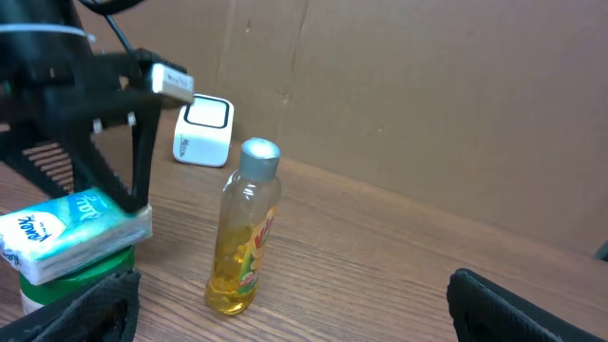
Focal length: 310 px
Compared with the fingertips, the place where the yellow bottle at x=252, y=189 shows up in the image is higher.
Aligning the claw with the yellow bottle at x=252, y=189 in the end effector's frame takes 1.5 inches left and 1.7 inches down.
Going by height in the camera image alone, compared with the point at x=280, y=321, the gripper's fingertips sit higher.
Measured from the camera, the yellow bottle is 9.5 inches away.
